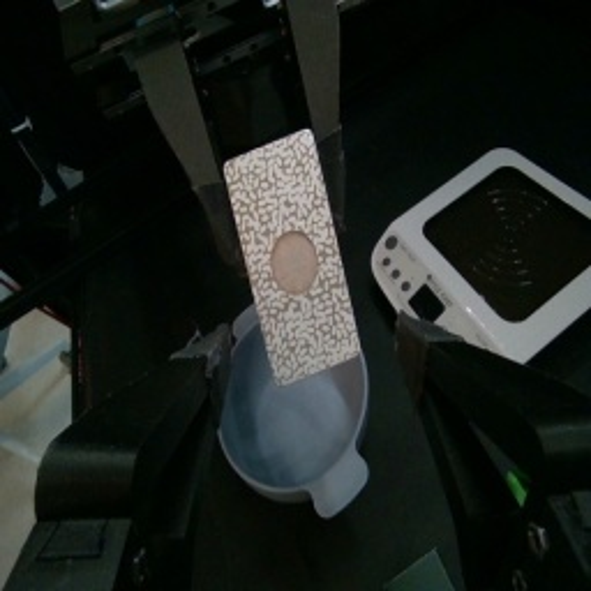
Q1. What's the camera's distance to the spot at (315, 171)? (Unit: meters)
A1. 0.149 meters

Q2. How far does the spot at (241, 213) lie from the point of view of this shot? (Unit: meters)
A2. 0.151 meters

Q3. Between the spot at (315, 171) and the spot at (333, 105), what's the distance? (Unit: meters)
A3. 0.028 meters

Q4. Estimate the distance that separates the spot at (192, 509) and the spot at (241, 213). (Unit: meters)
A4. 0.086 meters

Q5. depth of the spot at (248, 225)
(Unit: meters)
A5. 0.151 meters

